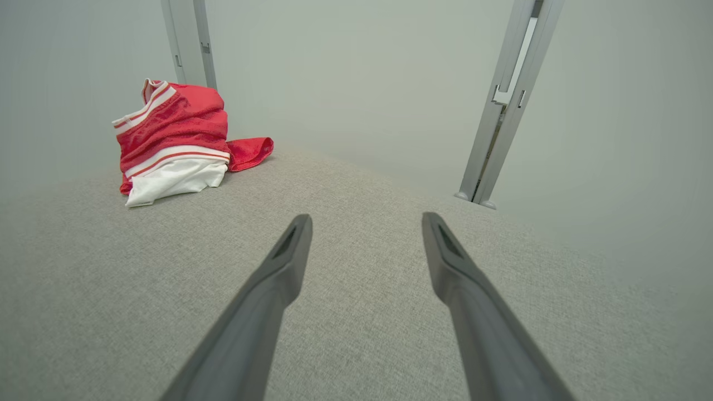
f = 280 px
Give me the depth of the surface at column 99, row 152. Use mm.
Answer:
Its depth is about 851 millimeters.
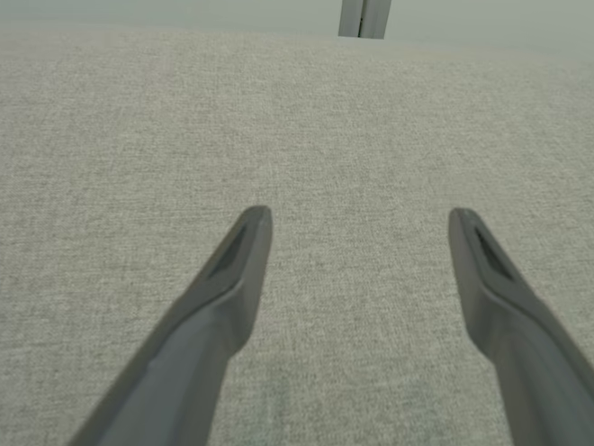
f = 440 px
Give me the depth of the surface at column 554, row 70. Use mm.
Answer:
Its depth is about 347 millimeters.
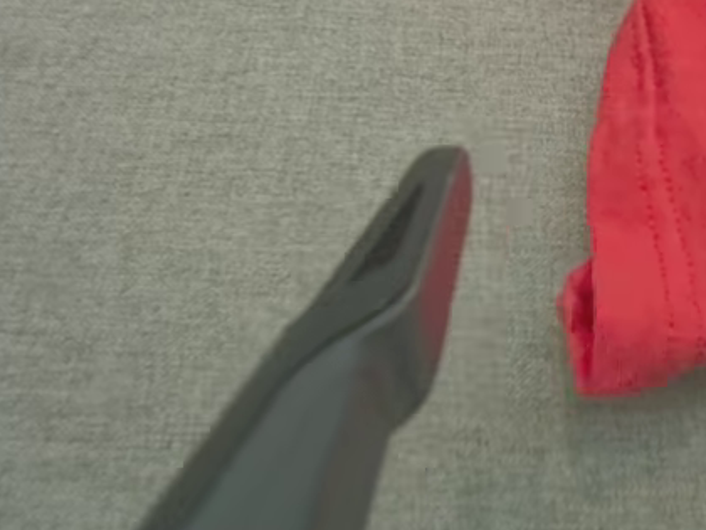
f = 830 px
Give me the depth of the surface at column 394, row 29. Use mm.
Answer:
Its depth is about 208 millimeters.
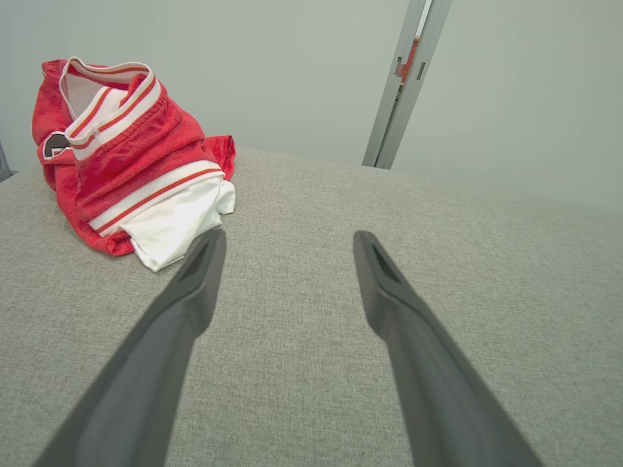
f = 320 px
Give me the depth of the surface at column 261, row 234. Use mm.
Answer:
Its depth is about 289 millimeters.
